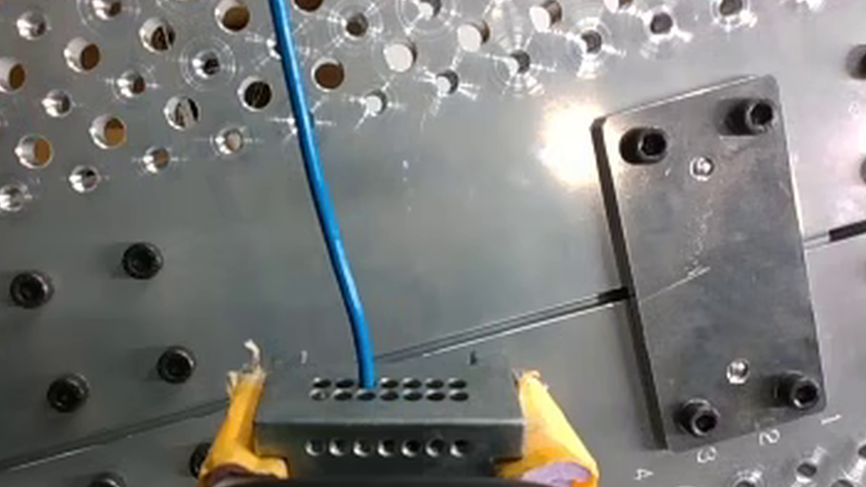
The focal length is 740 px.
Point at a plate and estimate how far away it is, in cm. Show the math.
Position in the image: (711, 253)
Opposite edges: (681, 93), (744, 433)
Size in pixels = sqrt((744 - 681)**2 + (433 - 93)**2) = 346 px
Physical size ~ 10.0 cm
Distance = focal length * physical size / size in pixels = 740 * 10.0 / 346 = 21.4 cm
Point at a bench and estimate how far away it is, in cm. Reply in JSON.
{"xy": [577, 144], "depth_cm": 20.7}
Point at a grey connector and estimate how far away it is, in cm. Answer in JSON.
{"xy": [382, 406], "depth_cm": 11.5}
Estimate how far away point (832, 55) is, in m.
0.208
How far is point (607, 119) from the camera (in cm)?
20.3
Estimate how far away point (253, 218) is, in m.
0.204
